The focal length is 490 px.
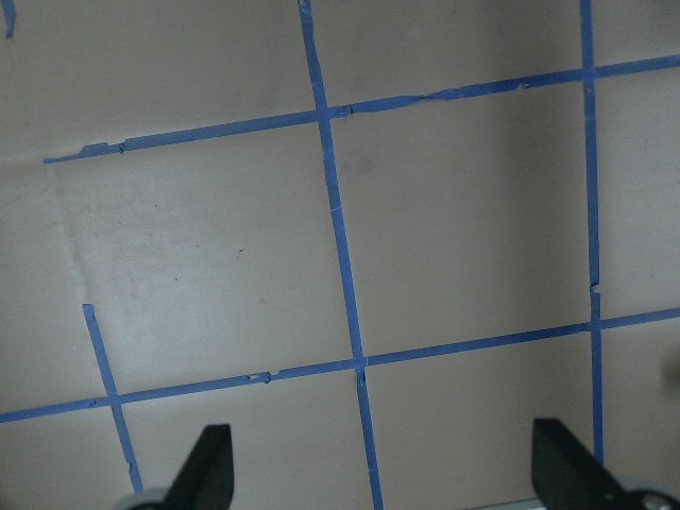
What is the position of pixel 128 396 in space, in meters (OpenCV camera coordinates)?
(-0.216, 0.144, 0.486)

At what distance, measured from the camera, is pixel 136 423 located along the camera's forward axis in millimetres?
493

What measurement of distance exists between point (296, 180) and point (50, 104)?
0.721 feet

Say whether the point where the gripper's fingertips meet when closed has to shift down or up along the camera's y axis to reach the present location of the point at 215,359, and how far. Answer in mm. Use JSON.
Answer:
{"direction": "down", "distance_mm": 46}

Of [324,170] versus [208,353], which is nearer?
[324,170]

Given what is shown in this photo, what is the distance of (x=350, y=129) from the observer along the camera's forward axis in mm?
436

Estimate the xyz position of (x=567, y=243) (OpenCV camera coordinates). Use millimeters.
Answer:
(212, -8, 469)

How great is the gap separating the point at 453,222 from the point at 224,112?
229 millimetres

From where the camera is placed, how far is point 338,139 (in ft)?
1.436

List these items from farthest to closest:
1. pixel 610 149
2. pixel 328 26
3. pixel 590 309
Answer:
pixel 590 309, pixel 610 149, pixel 328 26

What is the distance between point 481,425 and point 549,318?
132 millimetres

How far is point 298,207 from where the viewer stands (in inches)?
17.73

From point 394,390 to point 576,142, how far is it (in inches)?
11.53

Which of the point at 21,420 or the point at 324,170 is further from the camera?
the point at 21,420

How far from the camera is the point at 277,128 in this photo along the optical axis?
17.06 inches

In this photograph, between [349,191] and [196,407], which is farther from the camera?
[196,407]

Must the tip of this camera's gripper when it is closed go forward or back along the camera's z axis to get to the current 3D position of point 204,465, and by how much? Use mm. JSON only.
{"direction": "back", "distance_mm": 40}

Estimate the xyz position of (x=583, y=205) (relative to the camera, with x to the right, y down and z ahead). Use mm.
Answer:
(223, -43, 461)

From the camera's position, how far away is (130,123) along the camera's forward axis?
42.7 centimetres

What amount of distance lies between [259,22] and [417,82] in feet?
0.468

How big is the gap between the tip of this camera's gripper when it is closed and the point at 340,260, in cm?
30.9

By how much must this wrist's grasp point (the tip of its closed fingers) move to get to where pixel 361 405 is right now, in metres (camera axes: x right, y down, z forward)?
(0.005, 0.096, 0.340)

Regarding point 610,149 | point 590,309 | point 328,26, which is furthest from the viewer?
point 590,309

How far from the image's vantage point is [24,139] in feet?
1.397

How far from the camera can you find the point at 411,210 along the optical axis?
45.6cm

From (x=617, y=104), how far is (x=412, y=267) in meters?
0.235

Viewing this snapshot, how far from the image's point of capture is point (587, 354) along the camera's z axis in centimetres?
49.6
